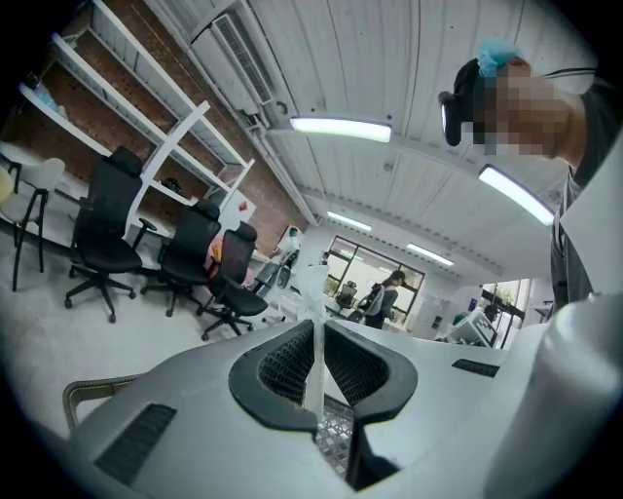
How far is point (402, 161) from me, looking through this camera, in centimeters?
171.4 cm.

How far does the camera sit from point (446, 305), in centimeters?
351.1 cm.

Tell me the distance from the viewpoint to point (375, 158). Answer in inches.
75.8 in.

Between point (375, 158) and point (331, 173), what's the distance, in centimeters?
106.3 cm.

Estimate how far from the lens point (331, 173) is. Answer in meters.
2.805 m.

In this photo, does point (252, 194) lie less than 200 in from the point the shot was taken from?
Yes.

